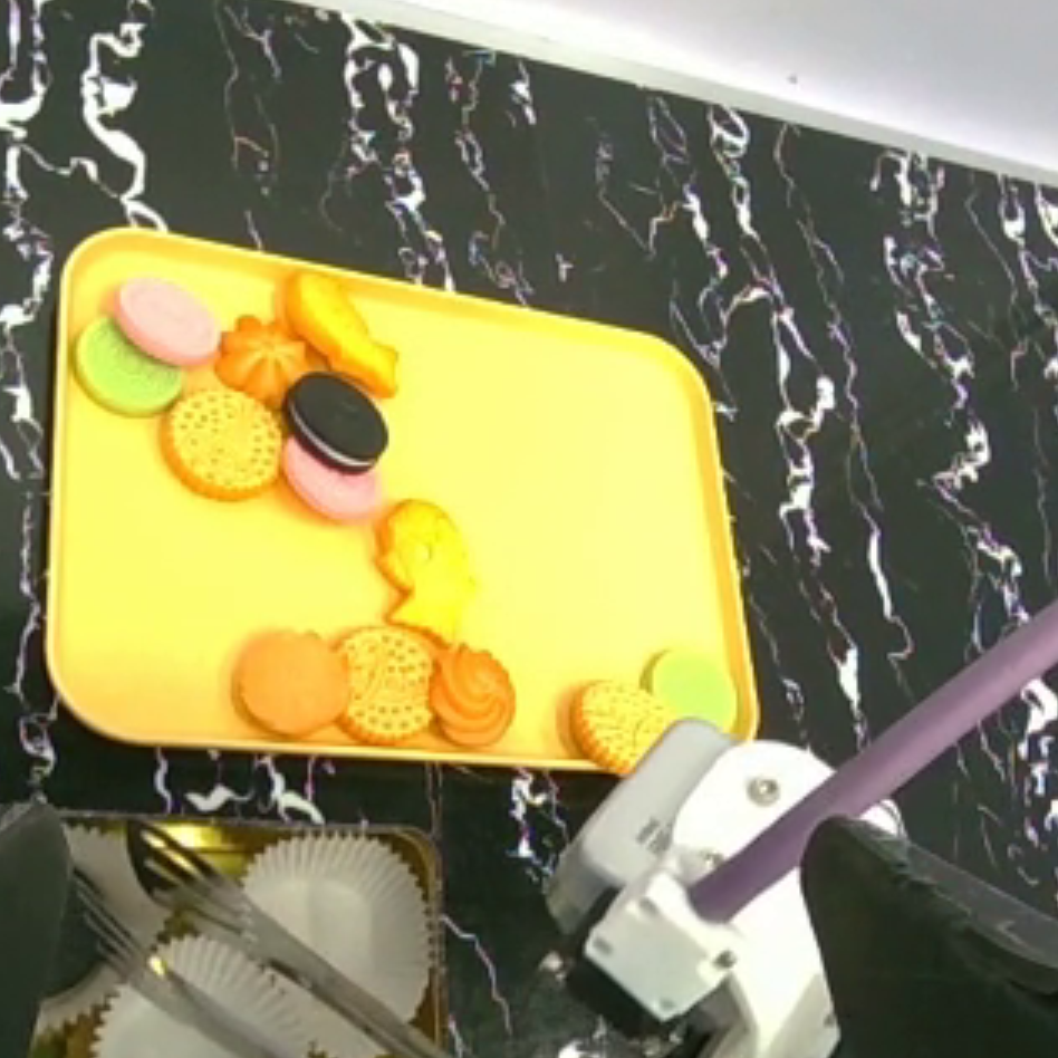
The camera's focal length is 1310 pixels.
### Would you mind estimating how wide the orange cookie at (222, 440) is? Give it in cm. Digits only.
4.5

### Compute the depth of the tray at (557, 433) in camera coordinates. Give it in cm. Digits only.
60.5

